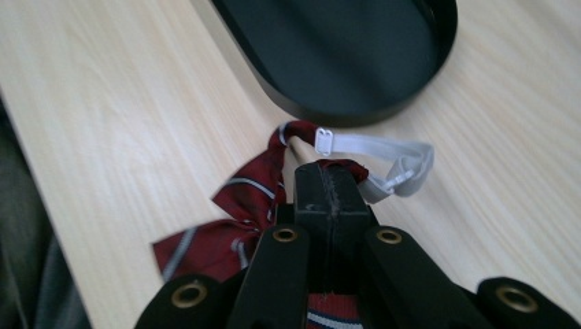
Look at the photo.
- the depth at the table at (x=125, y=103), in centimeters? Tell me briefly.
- It's roughly 23.9 centimetres from the lens.
